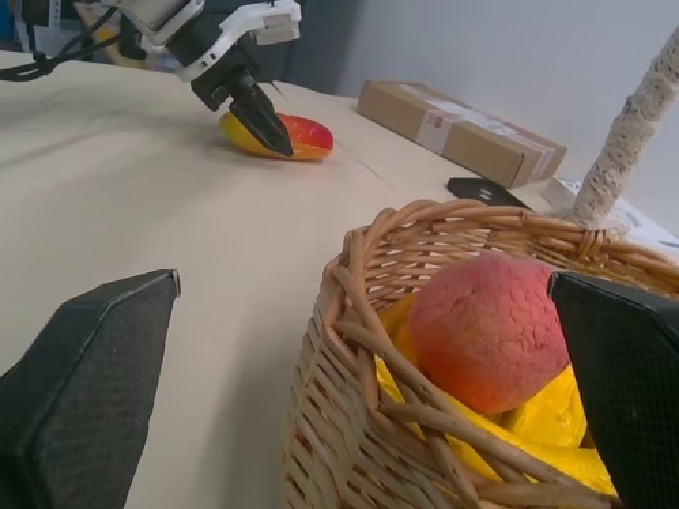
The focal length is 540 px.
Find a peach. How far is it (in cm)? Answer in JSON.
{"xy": [489, 342], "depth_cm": 18.4}
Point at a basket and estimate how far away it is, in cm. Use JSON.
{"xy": [383, 505], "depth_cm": 14.0}
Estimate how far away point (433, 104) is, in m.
0.769
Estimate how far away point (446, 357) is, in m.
0.189
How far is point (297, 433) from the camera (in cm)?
17.7
